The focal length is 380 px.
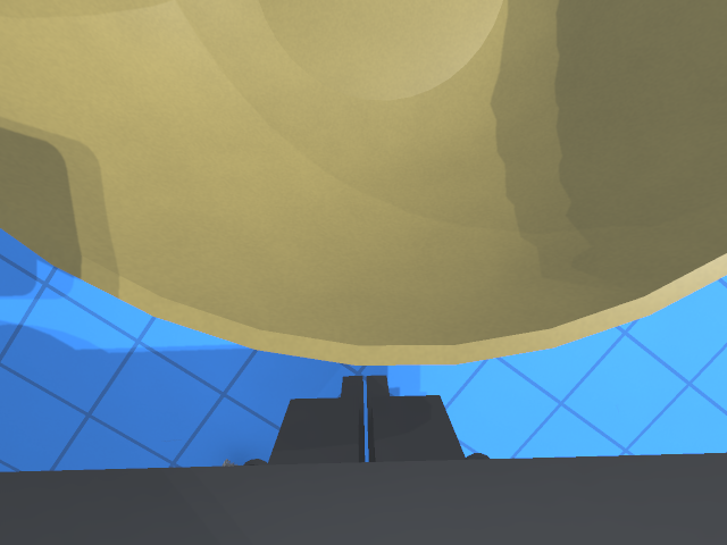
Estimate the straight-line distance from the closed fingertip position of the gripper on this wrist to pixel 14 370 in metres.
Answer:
0.109

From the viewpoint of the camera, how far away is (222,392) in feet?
0.396

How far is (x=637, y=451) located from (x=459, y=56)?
0.463ft

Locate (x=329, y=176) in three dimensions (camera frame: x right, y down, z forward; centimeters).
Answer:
(-0.8, -2.4, 9.4)

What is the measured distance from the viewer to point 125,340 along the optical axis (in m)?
0.116

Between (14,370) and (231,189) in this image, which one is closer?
(231,189)

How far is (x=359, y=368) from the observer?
12.1cm

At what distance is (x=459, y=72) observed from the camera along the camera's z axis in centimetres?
10.1

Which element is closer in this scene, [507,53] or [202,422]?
[507,53]

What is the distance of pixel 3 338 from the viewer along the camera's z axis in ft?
0.376

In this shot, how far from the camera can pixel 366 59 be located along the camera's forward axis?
3.90 inches

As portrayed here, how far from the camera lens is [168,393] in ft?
0.394

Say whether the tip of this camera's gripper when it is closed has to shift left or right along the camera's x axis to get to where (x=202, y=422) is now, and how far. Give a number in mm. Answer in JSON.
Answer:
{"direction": "left", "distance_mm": 53}

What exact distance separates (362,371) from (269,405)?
0.032 m

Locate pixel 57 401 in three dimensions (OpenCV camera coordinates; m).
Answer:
(-0.096, 0.041, 0.119)

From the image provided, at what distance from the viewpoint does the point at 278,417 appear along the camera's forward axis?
0.404 ft

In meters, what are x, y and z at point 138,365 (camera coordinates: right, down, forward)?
(-0.070, 0.029, 0.118)

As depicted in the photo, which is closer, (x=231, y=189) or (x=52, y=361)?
(x=231, y=189)

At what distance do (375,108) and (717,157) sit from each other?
72 mm

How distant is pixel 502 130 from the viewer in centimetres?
9.6

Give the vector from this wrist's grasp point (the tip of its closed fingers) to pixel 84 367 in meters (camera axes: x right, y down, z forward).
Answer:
(-0.087, -0.008, 0.008)

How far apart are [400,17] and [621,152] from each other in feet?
0.207

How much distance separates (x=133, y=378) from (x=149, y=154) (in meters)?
0.078
